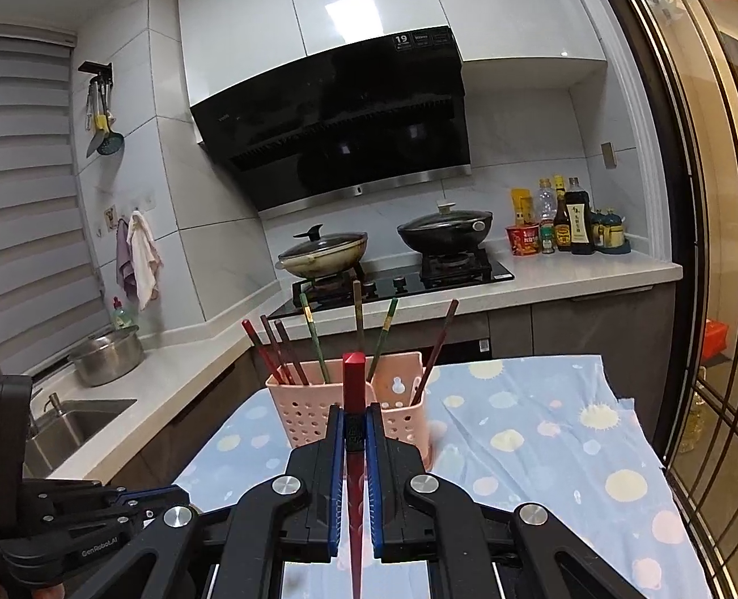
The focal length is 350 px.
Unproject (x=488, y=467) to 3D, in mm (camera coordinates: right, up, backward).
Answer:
(149, -202, -378)

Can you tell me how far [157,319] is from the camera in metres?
1.038

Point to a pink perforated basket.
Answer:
(400, 403)

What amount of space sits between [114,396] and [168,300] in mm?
390

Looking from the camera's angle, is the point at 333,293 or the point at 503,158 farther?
the point at 503,158

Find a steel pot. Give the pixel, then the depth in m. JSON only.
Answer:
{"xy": [108, 355], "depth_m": 0.819}

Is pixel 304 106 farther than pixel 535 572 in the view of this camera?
Yes

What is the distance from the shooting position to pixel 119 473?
1.485ft

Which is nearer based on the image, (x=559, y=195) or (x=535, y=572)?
(x=535, y=572)

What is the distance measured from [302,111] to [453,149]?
556 mm

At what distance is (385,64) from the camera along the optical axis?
89.7cm

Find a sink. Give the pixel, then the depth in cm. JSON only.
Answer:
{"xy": [71, 426], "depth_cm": 66.7}

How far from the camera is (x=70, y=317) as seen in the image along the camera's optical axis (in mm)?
889

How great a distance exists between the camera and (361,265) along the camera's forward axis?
57.11 inches

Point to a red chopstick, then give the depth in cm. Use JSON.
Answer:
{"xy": [355, 380], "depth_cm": 11.1}

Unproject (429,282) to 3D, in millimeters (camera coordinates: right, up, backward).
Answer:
(185, 54, -1070)

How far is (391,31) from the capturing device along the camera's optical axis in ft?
2.798

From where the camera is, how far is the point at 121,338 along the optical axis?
33.86 inches

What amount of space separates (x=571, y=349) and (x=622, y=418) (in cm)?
52.2

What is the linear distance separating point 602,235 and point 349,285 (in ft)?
3.023

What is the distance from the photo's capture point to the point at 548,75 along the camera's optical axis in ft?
3.195
